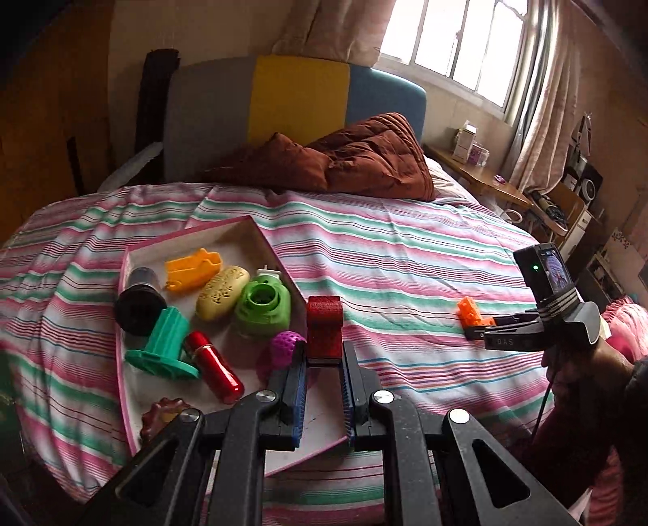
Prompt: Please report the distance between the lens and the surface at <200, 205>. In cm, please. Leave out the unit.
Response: 38.2

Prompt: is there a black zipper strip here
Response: Nope

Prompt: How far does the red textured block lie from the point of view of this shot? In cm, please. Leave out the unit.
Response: 11.3

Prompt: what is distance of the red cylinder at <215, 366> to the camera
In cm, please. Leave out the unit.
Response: 18.3

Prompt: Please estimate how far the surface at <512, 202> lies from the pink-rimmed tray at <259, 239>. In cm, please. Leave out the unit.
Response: 124.8

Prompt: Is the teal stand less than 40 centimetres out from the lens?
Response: Yep

